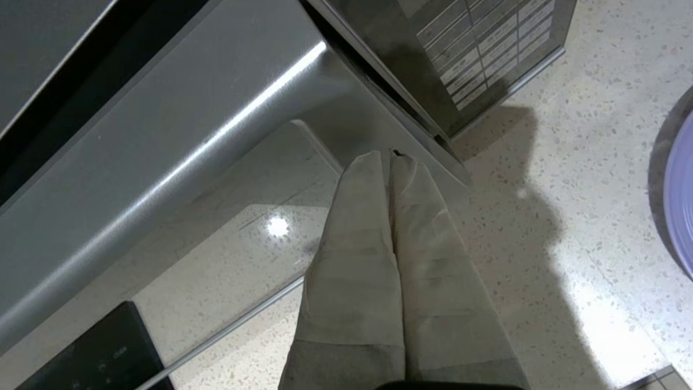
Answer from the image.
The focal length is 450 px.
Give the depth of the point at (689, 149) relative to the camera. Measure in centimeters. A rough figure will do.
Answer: 28 centimeters
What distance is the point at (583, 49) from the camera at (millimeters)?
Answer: 309 millimeters
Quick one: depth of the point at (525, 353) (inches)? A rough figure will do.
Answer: 13 inches
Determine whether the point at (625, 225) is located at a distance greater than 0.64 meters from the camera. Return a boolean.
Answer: false
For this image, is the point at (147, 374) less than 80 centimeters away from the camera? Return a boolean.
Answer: true
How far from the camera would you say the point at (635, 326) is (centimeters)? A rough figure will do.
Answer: 30 centimeters
